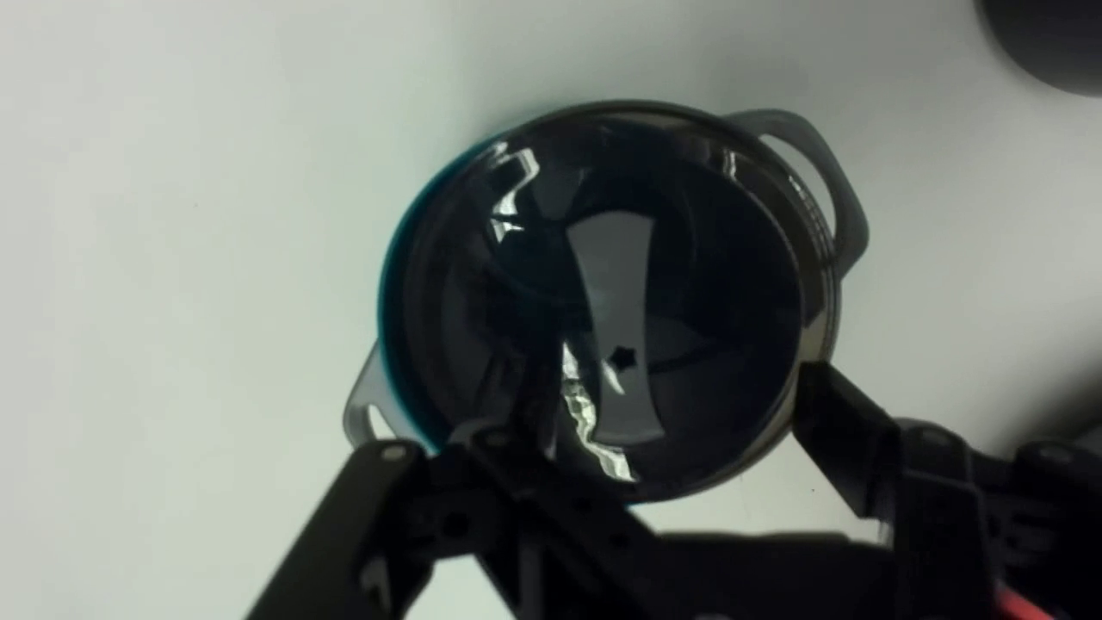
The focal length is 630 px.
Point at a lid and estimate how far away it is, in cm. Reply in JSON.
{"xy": [598, 300], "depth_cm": 15.3}
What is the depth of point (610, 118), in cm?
14.0
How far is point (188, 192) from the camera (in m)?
0.236
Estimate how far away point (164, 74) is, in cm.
22.0
